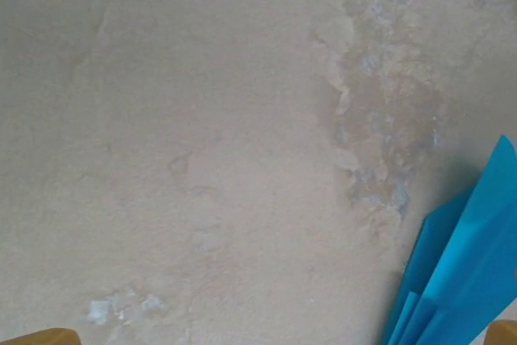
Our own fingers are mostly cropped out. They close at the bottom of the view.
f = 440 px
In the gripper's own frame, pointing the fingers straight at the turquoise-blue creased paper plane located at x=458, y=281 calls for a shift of 10.6 cm right and 9.4 cm down.
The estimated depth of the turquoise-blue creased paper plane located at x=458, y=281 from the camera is 25.9 cm.
